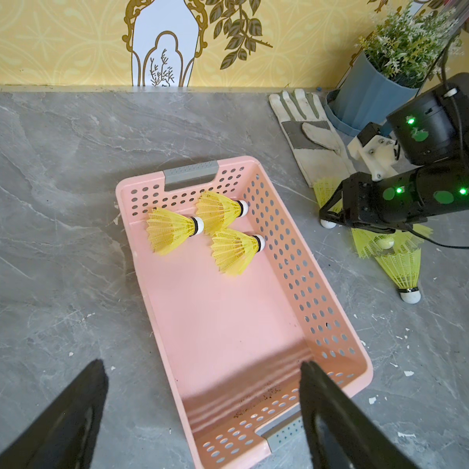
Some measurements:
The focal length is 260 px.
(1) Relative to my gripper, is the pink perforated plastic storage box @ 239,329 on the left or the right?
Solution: Confirmed: right.
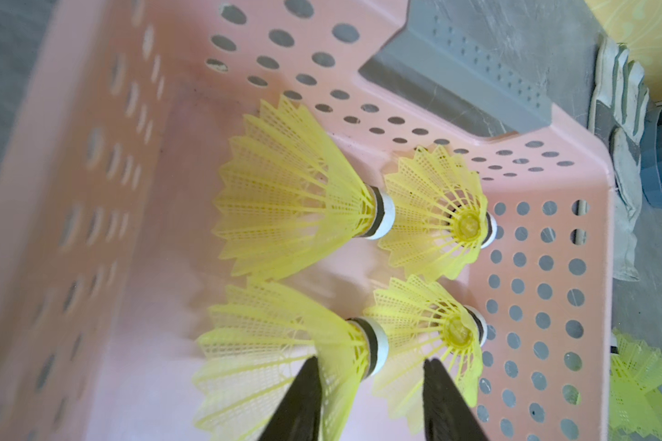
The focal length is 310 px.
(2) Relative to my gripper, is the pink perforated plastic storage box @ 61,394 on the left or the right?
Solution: Confirmed: left.
